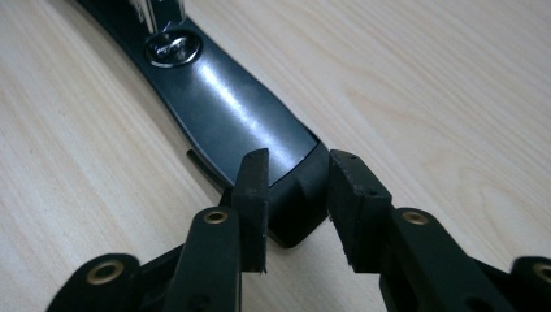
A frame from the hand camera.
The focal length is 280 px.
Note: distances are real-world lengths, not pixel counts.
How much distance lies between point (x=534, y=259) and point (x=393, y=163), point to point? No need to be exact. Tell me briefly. Looks like 9 cm.
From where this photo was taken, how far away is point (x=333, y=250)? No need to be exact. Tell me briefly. 12 cm, roughly.
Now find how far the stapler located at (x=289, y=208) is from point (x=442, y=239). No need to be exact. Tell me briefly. 6 cm
